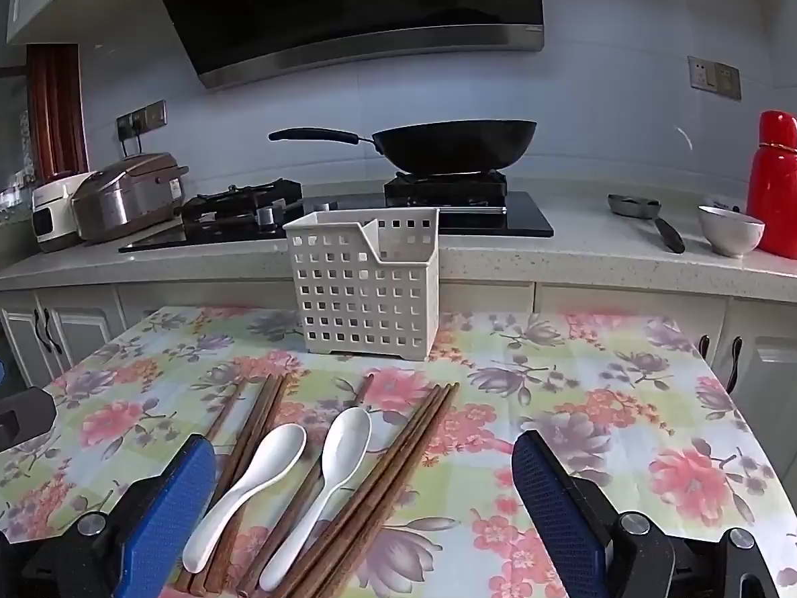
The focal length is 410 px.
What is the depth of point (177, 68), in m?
1.049
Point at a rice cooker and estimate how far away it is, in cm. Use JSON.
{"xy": [54, 215], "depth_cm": 98.2}
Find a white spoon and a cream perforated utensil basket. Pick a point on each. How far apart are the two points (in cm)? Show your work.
White spoon: at (348, 433), depth ≈ 30.7 cm
Cream perforated utensil basket: at (363, 270), depth ≈ 40.7 cm
Gap across the image ≈ 13.8 cm
Depth gap = 40.7 - 30.7 = 10.0 cm
Straight-line distance = √(gap across the image² + depth gap²) = √(13.8² + 10.0²) = 17.0 cm
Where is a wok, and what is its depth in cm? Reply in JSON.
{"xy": [456, 145], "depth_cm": 58.8}
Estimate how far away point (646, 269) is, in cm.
40.4
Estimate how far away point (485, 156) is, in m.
0.609
